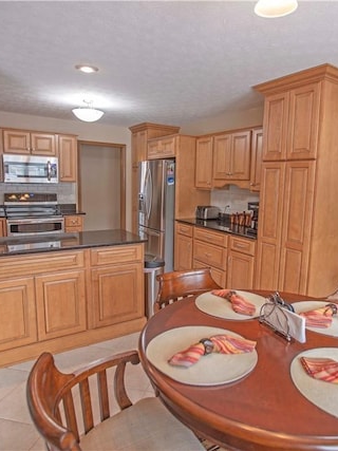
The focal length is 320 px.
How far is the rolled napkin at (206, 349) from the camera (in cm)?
113.4
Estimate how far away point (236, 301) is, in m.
1.565
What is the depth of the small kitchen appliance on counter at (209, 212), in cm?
446.9
